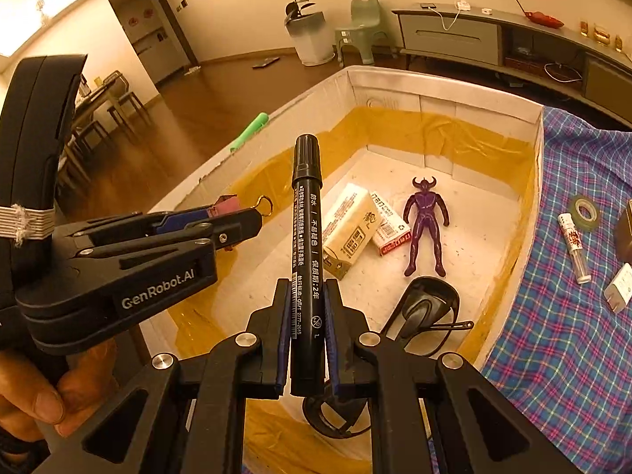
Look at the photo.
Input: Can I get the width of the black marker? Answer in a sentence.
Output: I'd put it at 0.013 m.
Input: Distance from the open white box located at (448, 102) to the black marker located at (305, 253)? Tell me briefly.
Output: Roughly 0.217 m in a straight line.
